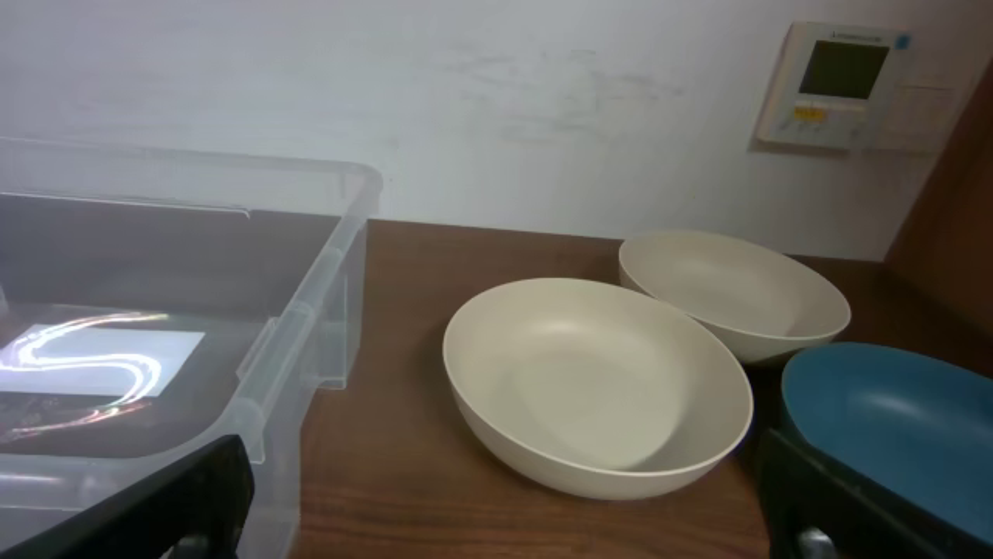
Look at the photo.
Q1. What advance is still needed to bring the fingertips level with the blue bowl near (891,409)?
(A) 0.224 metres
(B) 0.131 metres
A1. (A) 0.224 metres

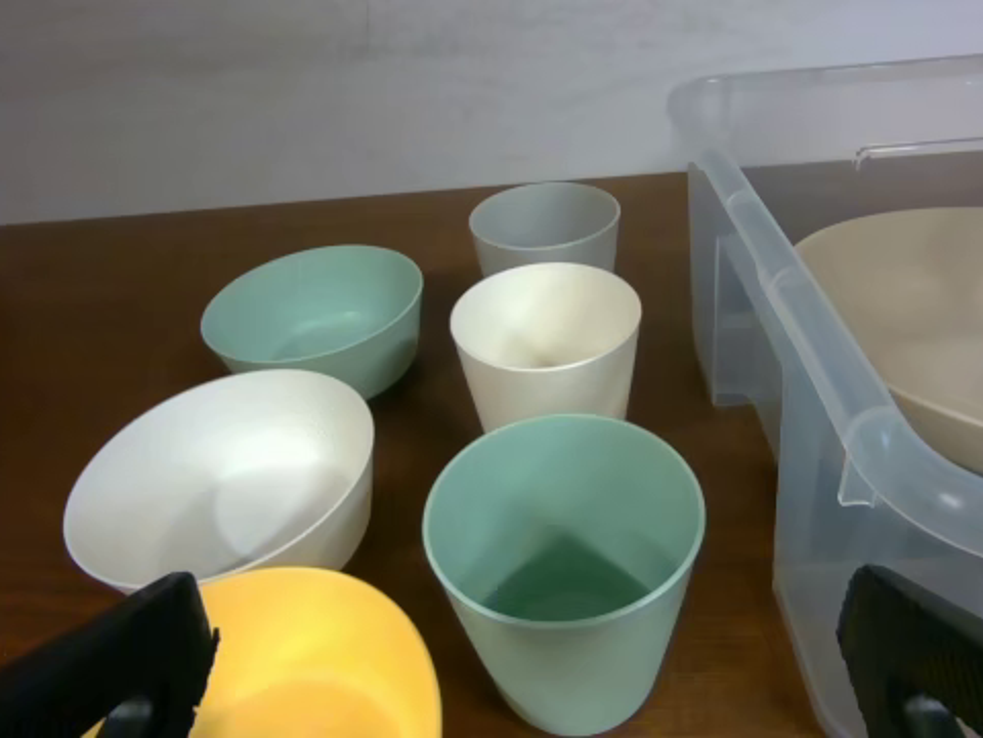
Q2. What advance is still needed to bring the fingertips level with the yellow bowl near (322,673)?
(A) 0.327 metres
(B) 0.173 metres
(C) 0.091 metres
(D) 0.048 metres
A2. (C) 0.091 metres

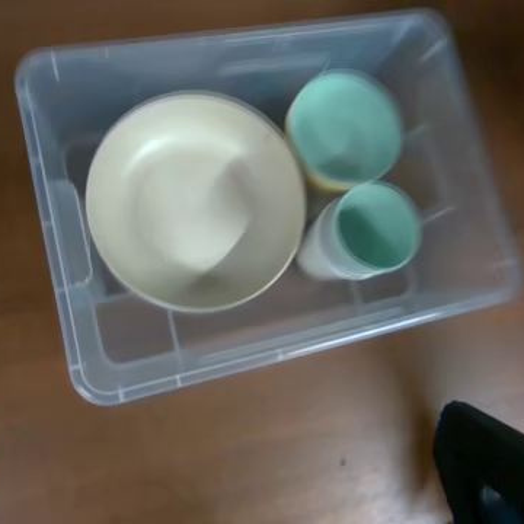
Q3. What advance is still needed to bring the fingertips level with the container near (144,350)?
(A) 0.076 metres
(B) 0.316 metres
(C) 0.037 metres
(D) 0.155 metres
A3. (B) 0.316 metres

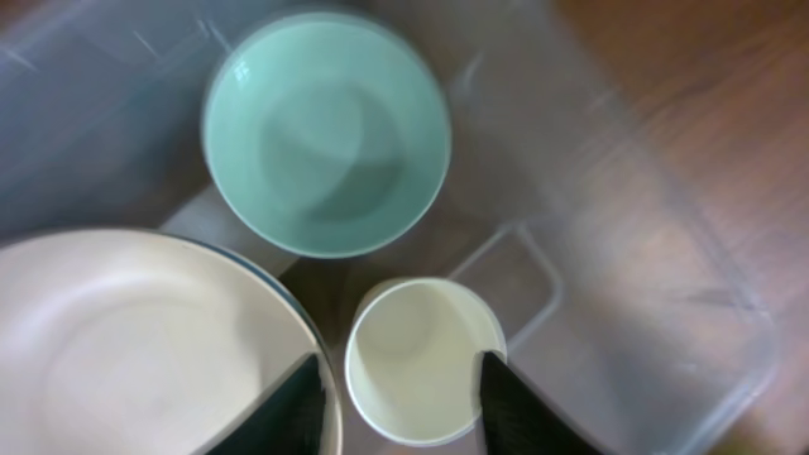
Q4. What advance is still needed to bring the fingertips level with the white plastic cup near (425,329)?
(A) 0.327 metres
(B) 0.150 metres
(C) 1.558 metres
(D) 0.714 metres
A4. (B) 0.150 metres

